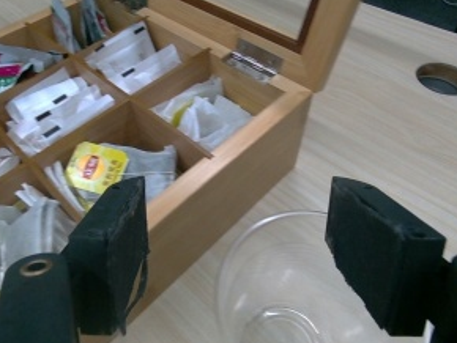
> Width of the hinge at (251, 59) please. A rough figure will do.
2 cm
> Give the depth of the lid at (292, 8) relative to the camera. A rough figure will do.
41 cm
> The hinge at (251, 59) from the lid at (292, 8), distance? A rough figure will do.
23 cm
